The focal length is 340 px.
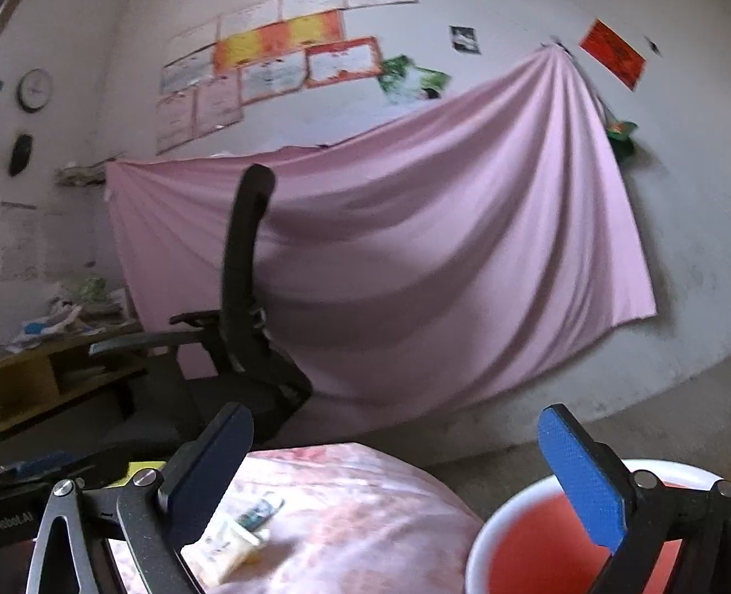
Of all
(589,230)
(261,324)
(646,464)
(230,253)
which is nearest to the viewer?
(646,464)

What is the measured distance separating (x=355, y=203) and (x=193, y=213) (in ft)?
1.822

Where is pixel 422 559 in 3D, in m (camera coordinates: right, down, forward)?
(0.039, 0.198, 0.200)

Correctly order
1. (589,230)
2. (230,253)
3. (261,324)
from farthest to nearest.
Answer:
1. (589,230)
2. (261,324)
3. (230,253)

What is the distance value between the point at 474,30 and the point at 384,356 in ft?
4.304

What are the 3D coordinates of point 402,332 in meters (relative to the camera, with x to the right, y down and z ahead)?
(0.115, 0.109, 1.047)

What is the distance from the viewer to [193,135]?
110.2 cm

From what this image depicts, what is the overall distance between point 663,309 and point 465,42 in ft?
4.434

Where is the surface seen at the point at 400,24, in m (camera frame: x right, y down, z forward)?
(0.113, -1.081, 1.029)

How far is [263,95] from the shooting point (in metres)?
1.079

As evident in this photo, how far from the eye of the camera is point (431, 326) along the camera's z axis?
3.428 ft

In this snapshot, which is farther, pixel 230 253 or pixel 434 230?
pixel 434 230

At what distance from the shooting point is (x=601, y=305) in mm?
1012

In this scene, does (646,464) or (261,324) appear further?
(261,324)

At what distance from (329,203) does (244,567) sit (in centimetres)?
95.2

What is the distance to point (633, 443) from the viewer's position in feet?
2.765

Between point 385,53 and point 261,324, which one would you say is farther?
point 385,53

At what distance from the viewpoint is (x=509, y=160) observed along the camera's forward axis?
3.277ft

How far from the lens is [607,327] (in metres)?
1.018

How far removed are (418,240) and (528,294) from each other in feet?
1.274

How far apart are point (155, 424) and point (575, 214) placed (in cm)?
133.9

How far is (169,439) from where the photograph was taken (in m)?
0.522

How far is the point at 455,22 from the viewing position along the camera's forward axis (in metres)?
1.013
